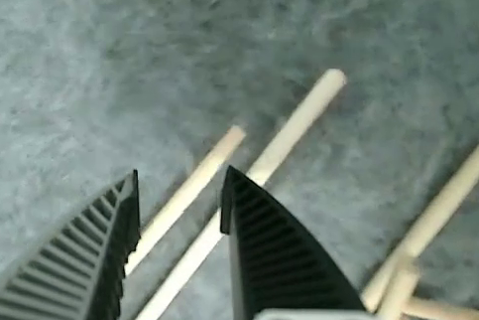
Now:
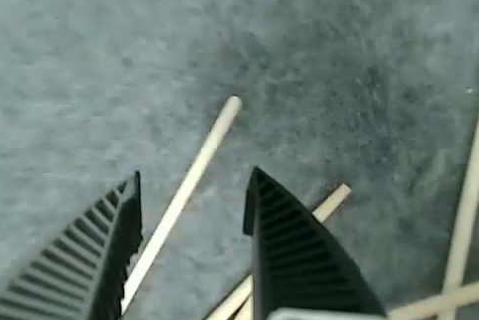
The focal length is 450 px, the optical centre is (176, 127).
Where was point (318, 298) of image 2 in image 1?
on the gripper
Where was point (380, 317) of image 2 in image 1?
on the gripper
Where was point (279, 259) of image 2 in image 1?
on the gripper
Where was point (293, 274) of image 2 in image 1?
on the gripper
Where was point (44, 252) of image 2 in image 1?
on the gripper
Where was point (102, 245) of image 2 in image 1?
on the gripper
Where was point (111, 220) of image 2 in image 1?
on the gripper
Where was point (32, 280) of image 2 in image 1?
on the gripper
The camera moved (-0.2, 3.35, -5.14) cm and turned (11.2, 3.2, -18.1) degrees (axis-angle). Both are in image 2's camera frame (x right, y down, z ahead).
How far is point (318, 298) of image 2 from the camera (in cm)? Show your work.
Match in image 1: it moves with the camera, so can't triangulate
Depth by eye ≈ 8.4 cm
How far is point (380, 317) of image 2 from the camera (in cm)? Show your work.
Match in image 1: it moves with the camera, so can't triangulate
Depth by eye ≈ 7.9 cm
